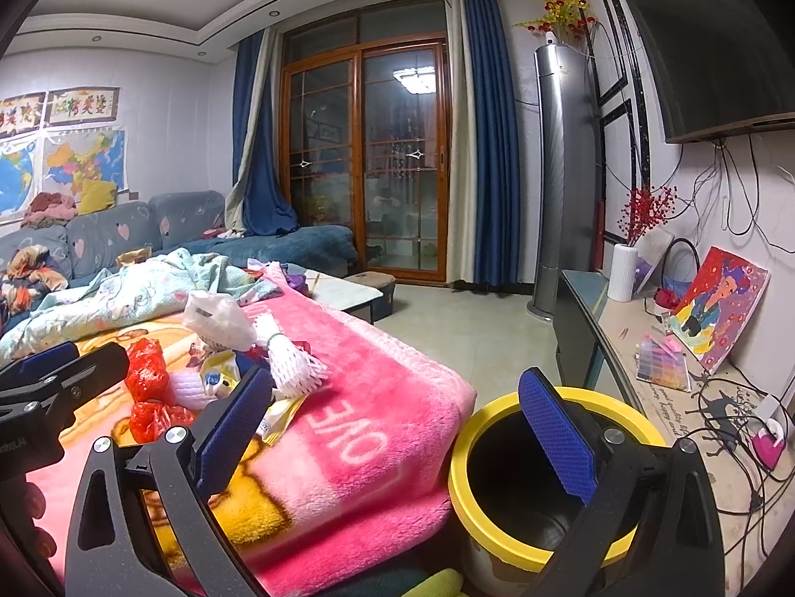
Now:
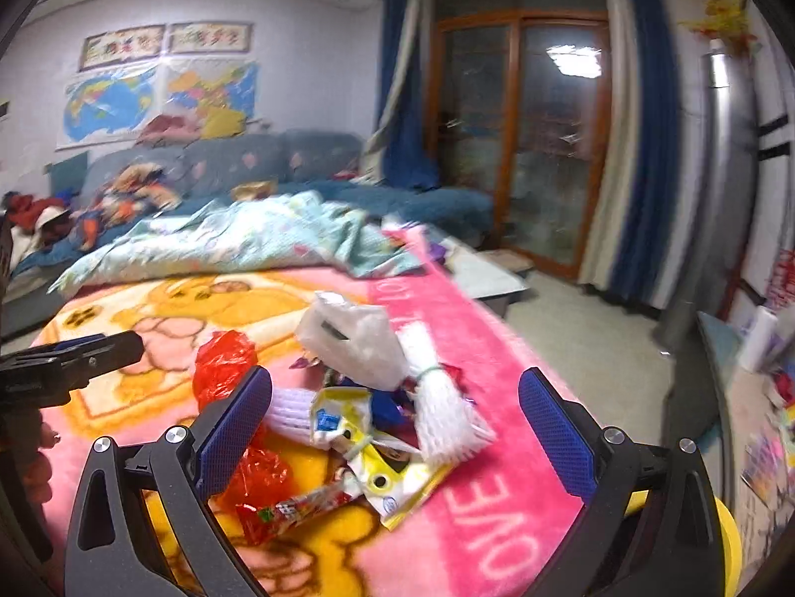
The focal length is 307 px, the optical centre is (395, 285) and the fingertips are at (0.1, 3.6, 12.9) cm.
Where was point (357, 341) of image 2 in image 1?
[218, 316]
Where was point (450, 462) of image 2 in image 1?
[300, 391]
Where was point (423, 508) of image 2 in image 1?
[291, 428]
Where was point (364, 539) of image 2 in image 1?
[254, 455]
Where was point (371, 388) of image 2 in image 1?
[234, 350]
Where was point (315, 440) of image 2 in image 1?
[207, 392]
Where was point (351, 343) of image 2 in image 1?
[214, 318]
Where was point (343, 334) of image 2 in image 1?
[208, 313]
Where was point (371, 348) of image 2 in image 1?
[227, 320]
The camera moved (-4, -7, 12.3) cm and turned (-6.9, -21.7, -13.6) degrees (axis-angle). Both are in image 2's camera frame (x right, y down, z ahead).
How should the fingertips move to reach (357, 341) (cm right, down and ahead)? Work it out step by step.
Match in image 1: (218, 316)
Lens distortion: noticeable, but triangulation still works here
Without the rotation = (218, 316) rotated by (6.9, 21.7, 13.6) degrees = (352, 253)
Disparity in y = 253 - 341 = -88 px
Pixels from centre = 253 - 285 = -32 px
Depth = (focal length × move down - pixels from centre × move ahead) / disparity = (307 × (-7) - (-32) × 12.3) / (-88) = (-2149 - (-393.6)) / (-88) = -1755.4 / (-88) = 19.9 cm
Right of the camera = (x - centre x) × depth / focal length = (357 - 395) × 19.9 / 307 = -2.5 cm
Down from the camera = (y - centre y) × depth / focal length = (341 - 285) × 19.9 / 307 = 3.6 cm
Offset = (right, down, depth) - fingertips = (-2.5, 3.6, 19.9) - (0.1, 3.6, 12.9) = (-2.6, 0.0, 7.0) cm
Between the fingers? no
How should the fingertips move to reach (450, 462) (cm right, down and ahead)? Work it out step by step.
Match in image 1: (300, 391)
Lens distortion: too large to triangulate
Estimated depth ≈ 19.6 cm
Right of the camera ≈ 4.0 cm
Down from the camera ≈ 13.0 cm
Offset = (right, down, depth) - fingertips = (4.0, 13.0, 19.6) - (0.1, 3.6, 12.9) = (3.9, 9.4, 6.7) cm
Between the fingers? no
